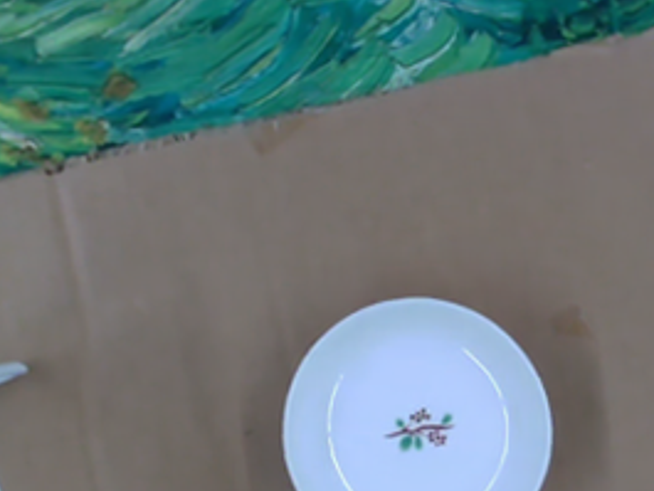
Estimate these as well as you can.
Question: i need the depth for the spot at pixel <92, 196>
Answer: Its depth is about 468 millimetres.

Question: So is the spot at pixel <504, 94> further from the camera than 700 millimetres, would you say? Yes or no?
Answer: No.

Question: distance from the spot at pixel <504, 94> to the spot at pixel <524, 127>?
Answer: Just about 15 millimetres.

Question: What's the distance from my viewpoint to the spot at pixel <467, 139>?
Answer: The spot at pixel <467, 139> sits about 442 millimetres away.

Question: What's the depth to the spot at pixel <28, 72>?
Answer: The depth is 479 millimetres.

